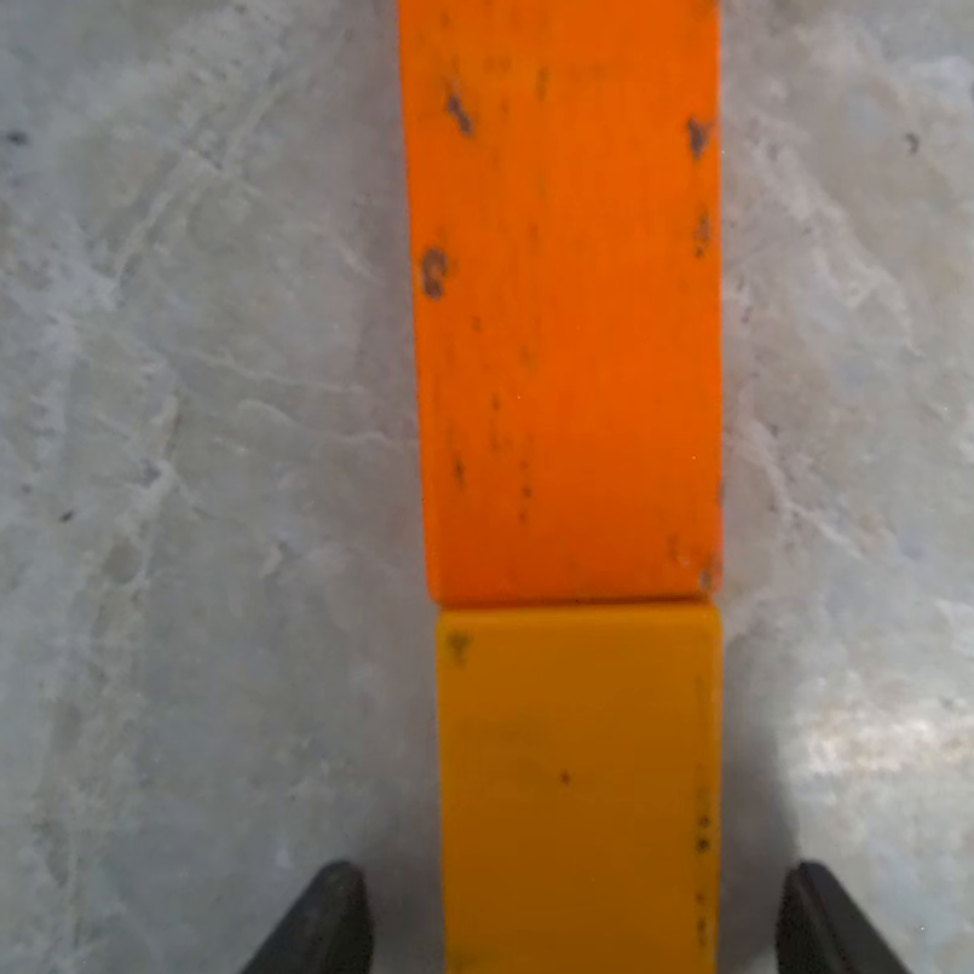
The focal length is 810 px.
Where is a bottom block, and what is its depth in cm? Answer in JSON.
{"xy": [580, 764], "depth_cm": 8.1}
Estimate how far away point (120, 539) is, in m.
0.091
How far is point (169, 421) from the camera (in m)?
0.090
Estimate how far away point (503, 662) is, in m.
0.079
